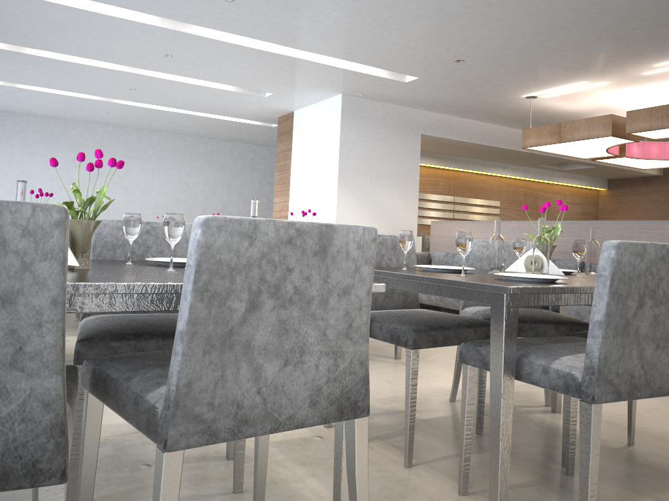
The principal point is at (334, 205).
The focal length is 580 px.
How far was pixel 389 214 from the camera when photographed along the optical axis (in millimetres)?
7349

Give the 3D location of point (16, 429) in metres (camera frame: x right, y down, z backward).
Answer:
(-0.42, 0.29, -0.76)

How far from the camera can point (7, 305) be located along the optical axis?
2.45 feet

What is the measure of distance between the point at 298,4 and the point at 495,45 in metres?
1.84

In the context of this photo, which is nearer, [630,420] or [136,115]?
[630,420]

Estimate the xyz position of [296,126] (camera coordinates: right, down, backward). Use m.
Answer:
(-0.52, -1.09, -8.02)

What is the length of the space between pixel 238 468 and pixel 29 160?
9.09 m

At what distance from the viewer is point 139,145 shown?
10.2 m

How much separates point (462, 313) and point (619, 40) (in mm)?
3389

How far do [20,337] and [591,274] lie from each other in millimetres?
2182

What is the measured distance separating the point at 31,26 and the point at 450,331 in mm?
4899

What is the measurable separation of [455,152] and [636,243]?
25.7ft

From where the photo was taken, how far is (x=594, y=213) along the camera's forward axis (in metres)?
11.5

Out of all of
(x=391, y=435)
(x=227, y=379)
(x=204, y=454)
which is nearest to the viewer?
(x=227, y=379)

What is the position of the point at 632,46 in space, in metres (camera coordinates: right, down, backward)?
(2.55, -1.36, -4.95)

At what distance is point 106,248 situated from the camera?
1.89 m

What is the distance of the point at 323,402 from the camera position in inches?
42.7

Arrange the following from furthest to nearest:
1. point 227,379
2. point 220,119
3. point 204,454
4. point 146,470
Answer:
point 220,119 → point 204,454 → point 146,470 → point 227,379

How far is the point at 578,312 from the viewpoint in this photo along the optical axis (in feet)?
14.0

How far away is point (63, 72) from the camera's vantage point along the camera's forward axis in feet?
21.9

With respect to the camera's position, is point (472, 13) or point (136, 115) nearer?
point (472, 13)

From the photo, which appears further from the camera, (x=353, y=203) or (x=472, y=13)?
(x=353, y=203)

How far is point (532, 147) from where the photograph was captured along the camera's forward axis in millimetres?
6626
